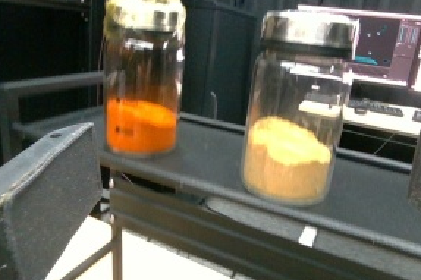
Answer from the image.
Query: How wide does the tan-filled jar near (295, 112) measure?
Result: 5.0 cm wide.
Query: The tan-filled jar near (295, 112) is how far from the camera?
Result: Estimated at 16.6 cm.
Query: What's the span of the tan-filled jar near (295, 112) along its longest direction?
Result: Around 10.2 cm long.
